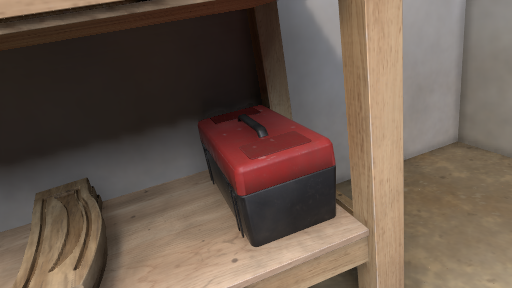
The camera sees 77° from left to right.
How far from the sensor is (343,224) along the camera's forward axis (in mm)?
659

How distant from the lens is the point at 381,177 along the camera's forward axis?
583 millimetres

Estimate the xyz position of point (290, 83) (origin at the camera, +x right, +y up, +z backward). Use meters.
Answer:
(0.118, 0.206, -1.101)

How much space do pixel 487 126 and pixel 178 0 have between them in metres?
1.38

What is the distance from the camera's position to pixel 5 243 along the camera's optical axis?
2.680 feet

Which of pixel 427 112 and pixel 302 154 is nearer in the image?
pixel 302 154

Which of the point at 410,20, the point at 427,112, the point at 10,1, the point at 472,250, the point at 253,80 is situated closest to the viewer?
the point at 10,1

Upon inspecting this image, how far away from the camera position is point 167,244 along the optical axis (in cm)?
69.7

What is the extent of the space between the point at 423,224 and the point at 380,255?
432mm

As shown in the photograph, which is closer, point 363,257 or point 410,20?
point 363,257

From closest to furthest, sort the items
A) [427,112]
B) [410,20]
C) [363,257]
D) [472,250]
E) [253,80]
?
[363,257] < [472,250] < [253,80] < [410,20] < [427,112]

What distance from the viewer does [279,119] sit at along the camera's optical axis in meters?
0.79

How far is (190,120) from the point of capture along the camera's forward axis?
1.02 metres

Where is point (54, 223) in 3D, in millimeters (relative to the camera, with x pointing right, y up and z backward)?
(-434, -171, -695)

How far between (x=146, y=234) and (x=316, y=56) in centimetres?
77.4

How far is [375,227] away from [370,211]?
1.28 inches

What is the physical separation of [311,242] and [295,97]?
610mm

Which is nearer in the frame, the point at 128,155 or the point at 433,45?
the point at 128,155

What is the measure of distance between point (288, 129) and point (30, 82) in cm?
69.0

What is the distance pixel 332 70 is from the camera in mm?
1141

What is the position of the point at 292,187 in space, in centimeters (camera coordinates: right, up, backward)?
(7.0, -8.3, -61.6)

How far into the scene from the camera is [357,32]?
50.7 cm

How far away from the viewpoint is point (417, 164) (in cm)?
132.9
